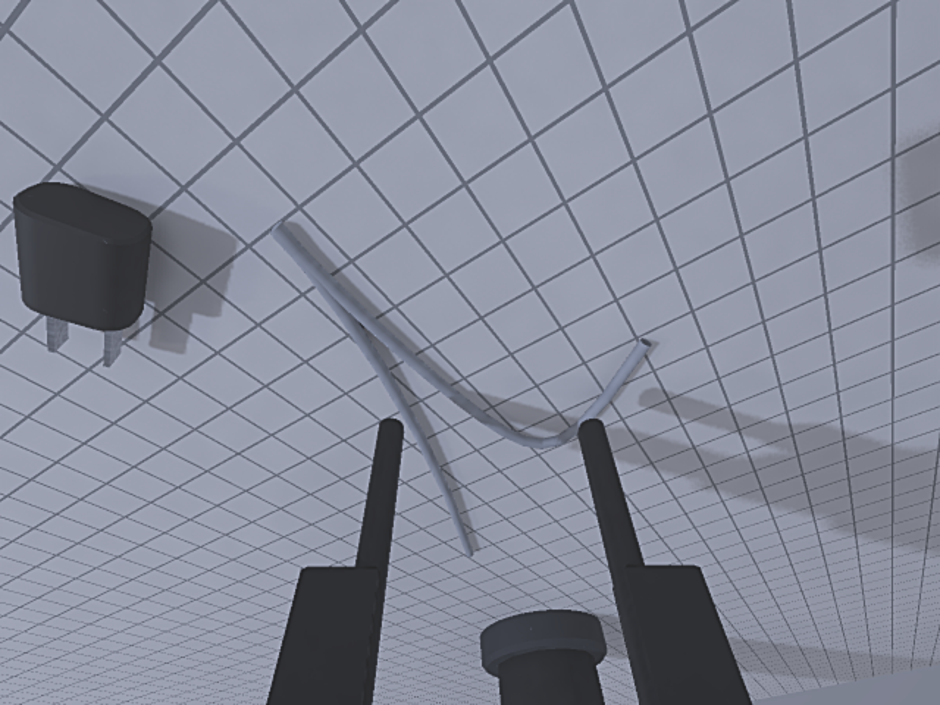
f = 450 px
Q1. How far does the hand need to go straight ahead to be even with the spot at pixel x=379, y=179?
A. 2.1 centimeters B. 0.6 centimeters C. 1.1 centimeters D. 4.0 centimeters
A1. A.

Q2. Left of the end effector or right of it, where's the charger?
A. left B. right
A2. A.

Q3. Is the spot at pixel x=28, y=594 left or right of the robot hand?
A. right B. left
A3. B.

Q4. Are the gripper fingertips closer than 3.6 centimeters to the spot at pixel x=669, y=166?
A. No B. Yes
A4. A.

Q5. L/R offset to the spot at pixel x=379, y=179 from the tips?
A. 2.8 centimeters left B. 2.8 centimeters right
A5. A.

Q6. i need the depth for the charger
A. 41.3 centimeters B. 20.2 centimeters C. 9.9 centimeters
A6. C.

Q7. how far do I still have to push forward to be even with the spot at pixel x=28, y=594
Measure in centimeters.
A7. 0.5 centimeters

